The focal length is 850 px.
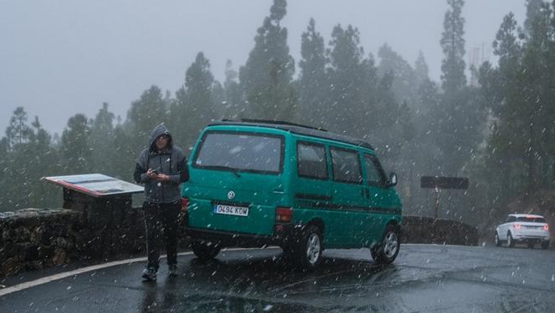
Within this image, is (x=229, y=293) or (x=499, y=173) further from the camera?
(x=499, y=173)

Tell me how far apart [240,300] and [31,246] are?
340 cm

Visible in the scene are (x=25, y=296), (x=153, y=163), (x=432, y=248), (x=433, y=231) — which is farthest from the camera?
(x=433, y=231)

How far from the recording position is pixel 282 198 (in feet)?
34.9

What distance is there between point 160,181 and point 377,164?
4.63m

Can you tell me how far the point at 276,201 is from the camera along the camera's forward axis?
10660 mm

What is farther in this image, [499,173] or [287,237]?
[499,173]

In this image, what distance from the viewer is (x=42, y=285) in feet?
29.2

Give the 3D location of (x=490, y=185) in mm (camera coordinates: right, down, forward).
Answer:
(17312, 2371, 68840)

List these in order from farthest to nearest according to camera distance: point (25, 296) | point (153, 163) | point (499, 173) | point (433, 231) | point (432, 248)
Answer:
point (499, 173) → point (433, 231) → point (432, 248) → point (153, 163) → point (25, 296)

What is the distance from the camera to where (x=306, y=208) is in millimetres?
11012

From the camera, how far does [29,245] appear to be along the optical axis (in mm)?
10325

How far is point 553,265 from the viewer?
14673 mm

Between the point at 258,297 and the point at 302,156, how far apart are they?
2.99 m

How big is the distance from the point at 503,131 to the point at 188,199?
52.0 metres

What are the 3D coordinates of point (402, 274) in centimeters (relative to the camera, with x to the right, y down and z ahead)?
(169, 159, 1150)

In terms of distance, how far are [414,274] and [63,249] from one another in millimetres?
4673

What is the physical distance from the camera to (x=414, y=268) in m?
12.5

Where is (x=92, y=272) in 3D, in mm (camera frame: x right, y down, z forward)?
(-2171, 1364, 10122)

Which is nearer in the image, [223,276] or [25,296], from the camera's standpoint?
[25,296]

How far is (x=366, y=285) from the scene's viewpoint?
997 cm

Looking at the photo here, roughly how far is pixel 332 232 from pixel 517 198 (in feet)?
167

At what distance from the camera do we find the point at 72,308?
752 cm
